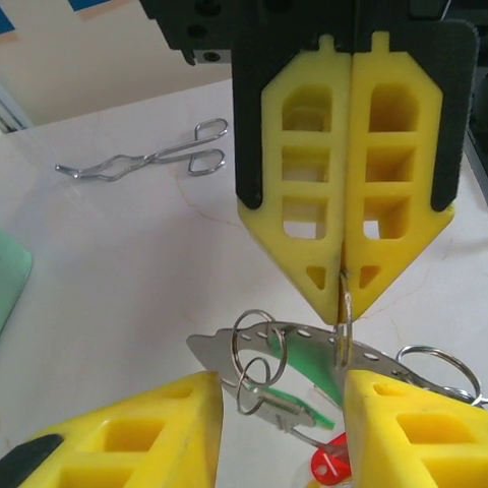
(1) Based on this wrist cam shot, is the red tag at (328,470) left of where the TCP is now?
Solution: no
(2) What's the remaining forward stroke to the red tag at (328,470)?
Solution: Approx. 0.085 meters.
